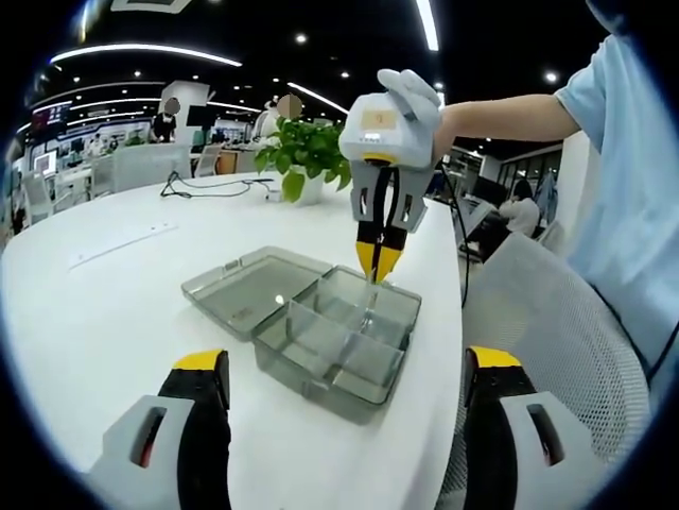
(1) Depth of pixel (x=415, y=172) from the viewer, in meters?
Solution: 0.188 meters, roughly.
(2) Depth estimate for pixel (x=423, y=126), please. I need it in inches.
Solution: Depth: 5.4 inches.
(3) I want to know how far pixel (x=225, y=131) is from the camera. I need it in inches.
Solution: Estimated at 153.7 inches.
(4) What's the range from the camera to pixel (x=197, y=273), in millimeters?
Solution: 275 millimeters.
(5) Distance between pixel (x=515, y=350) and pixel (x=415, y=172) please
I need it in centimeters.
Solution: It's about 24.8 centimeters.
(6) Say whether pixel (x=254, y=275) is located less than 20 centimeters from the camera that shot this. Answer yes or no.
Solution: No.
